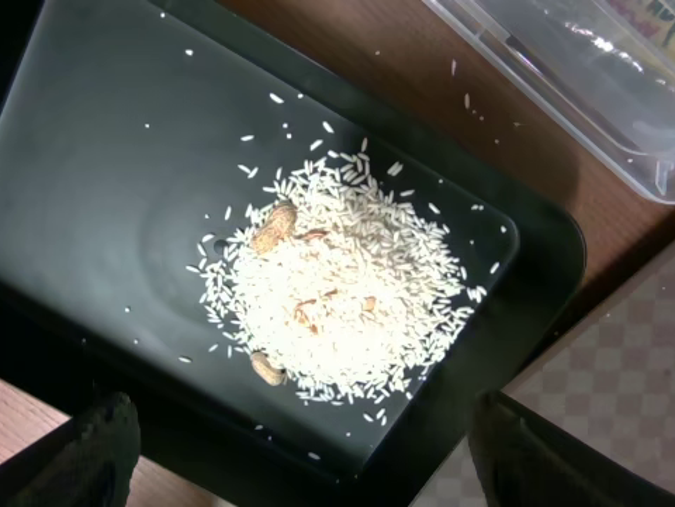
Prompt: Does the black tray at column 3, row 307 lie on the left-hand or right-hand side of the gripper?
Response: Left

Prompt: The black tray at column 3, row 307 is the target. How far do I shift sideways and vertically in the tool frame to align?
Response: 15.5 cm to the left and 5.8 cm down

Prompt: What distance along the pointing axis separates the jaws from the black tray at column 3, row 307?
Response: 13.1 cm

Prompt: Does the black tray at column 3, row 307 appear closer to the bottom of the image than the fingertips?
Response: No

